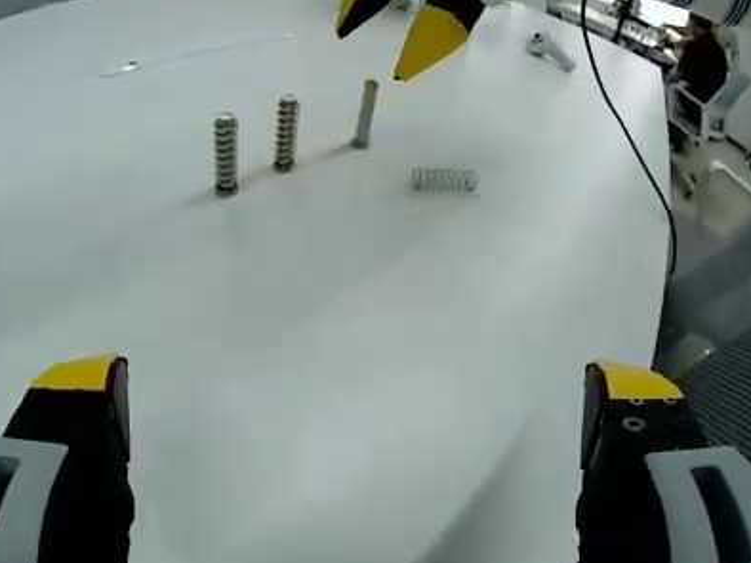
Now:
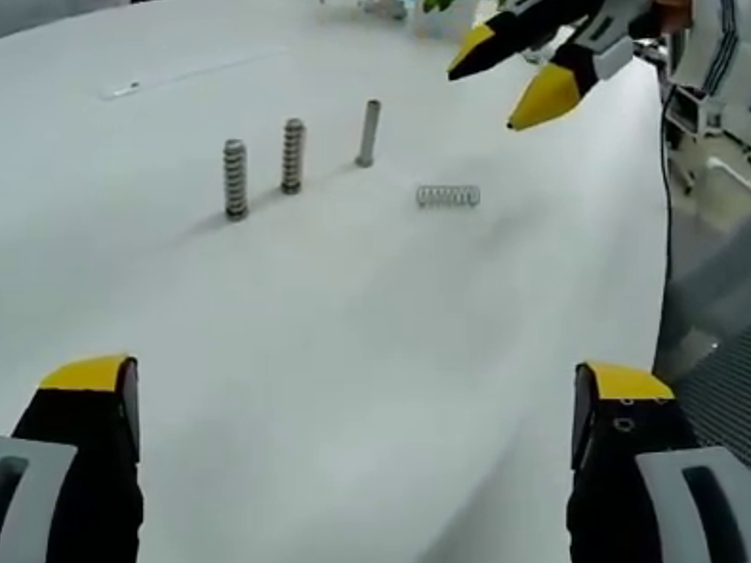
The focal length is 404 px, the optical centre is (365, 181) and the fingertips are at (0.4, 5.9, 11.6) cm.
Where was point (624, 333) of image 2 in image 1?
[622, 332]
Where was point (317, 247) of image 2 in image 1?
[308, 226]
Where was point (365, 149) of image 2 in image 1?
[361, 131]
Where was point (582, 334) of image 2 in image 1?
[582, 331]
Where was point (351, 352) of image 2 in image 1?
[339, 336]
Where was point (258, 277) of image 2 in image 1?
[246, 255]
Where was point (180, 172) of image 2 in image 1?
[172, 150]
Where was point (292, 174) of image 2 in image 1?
[285, 152]
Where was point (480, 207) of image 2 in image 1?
[478, 192]
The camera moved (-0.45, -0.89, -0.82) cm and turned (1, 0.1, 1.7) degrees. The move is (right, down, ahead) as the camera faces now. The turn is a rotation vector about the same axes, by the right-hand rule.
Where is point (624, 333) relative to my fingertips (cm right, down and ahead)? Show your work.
Match in image 1: (622, 332)
Lens distortion: too large to triangulate
Estimated depth ≈ 22.5 cm
Right of the camera ≈ 18.1 cm
Down from the camera ≈ 10.5 cm
Offset = (right, down, depth) - fingertips = (18.1, 10.5, 22.5) - (0.4, 5.9, 11.6) = (17.7, 4.6, 10.9) cm
Between the fingers? no
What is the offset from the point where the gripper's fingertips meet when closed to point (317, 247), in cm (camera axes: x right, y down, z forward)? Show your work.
Match in image 1: (308, 226)
Lens distortion: small
Without the rotation = (308, 226) rotated by (-1, -0.1, -1.7) degrees = (309, 235)
Disparity in y = 235 - 247 = -12 px
Pixels from centre = 235 - 181 = 54 px
Depth = (focal length · move down - pixels from centre · move ahead) / disparity = (404 · (-0.89) - 54 · (-0.82)) / (-12) = (-359.56 - (-44.28)) / (-12) = -315.28 / (-12) = 26.3 cm
Right of the camera = (x - centre x) · depth / focal length = (317 - 365) · 26.3 / 404 = -3.1 cm
Down from the camera = (y - centre y) · depth / focal length = (247 - 181) · 26.3 / 404 = 4.3 cm
Offset = (right, down, depth) - fingertips = (-3.1, 4.3, 26.3) - (0.4, 5.9, 11.6) = (-3.5, -1.6, 14.7) cm
Between the fingers? no
